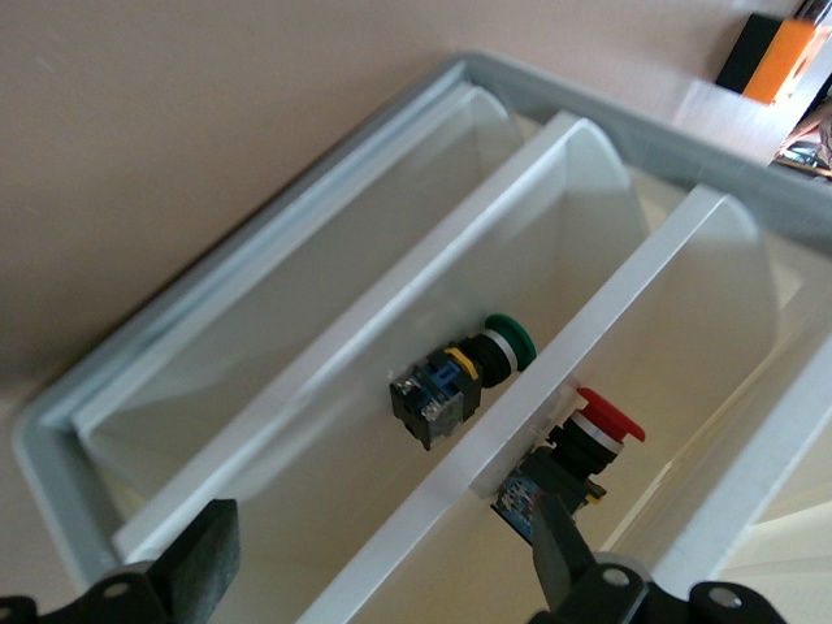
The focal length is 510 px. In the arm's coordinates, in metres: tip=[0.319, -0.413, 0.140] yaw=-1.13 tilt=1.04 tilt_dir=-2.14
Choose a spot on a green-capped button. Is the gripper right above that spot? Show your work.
Green-capped button: at (462, 381)
Spot straight below the gripper: (388, 508)
Gap right in the picture ≈ 0.075 m
Gap up in the picture ≈ -0.049 m, ignoring height (the point only appears above the landing spot because of the viewpoint)
Picture right, in the arm's axes = (cos(yaw), sin(yaw)) = (cos(-1.13), sin(-1.13)) = (0.427, -0.904)
Picture up, in the arm's axes = (-sin(yaw), cos(yaw)) = (0.904, 0.427)
Move = gap right × picture right + gap up × picture up = 0.075 × (0.427, -0.904) + (-0.049) × (0.904, 0.427) = (-0.012, -0.089) m
Goal = tip + move = (0.319, -0.413) + (-0.012, -0.089) = (0.307, -0.502) m
Length of the move = √((-0.012)² + (-0.089)²) = 0.090 m
Lined up (within 0.02 m)? 0.090 ≥ 0.02, so no
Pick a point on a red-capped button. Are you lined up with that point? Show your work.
Red-capped button: at (590, 429)
Spot straight below the gripper: (388, 508)
Gap right in the picture ≈ 0.096 m
Gap up in the picture ≈ -0.042 m, ignoring height (the point only appears above the landing spot because of the viewpoint)
Picture right, in the arm's axes = (cos(yaw), sin(yaw)) = (cos(-1.13), sin(-1.13)) = (0.427, -0.904)
Picture up, in the arm's axes = (-sin(yaw), cos(yaw)) = (0.904, 0.427)
Move = gap right × picture right + gap up × picture up = 0.096 × (0.427, -0.904) + (-0.042) × (0.904, 0.427) = (0.003, -0.105) m
Goal = tip + move = (0.319, -0.413) + (0.003, -0.105) = (0.322, -0.518) m
Length of the move = √(0.003² + (-0.105)²) = 0.105 m
Lined up (within 0.02 m)? 0.105 ≥ 0.02, so no
